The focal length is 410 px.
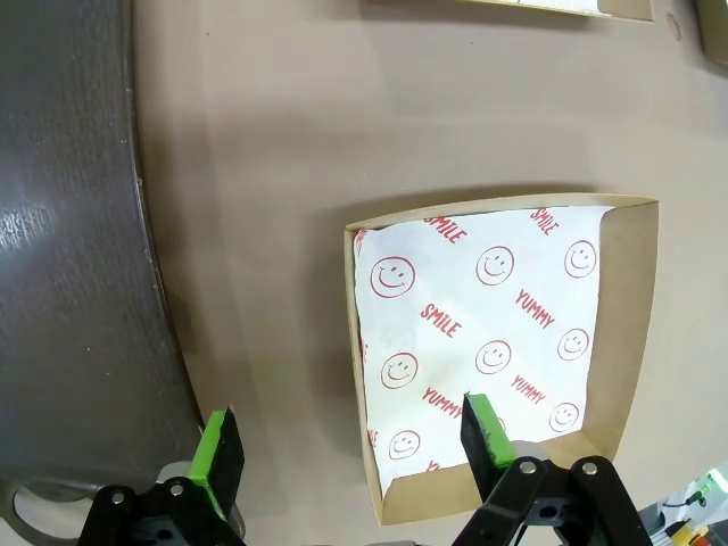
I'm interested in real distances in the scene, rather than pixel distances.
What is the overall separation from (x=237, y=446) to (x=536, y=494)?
9.2 centimetres

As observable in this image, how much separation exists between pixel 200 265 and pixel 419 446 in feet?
0.440

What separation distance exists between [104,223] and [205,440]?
3.91 inches

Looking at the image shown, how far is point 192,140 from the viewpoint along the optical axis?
0.488 ft

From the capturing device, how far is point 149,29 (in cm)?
13.2

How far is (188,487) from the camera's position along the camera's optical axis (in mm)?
88

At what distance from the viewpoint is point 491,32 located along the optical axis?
0.146 meters

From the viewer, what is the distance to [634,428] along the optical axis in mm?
222

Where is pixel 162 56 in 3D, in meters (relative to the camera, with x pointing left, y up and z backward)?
(0.079, 0.091, -0.137)

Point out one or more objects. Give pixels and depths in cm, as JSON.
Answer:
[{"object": "empty lined box", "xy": [501, 342], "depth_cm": 18.0}, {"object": "grey mat", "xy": [68, 286], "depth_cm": 15.3}]

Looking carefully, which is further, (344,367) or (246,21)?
(344,367)

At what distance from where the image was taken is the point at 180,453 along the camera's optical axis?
0.185 metres

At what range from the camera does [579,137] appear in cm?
16.3

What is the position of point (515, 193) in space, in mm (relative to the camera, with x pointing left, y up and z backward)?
(-69, 38, -168)

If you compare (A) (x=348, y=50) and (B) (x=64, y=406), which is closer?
(A) (x=348, y=50)

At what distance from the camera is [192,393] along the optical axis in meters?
0.176

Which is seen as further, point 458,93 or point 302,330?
point 302,330

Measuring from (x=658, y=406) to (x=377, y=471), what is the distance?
0.656 feet
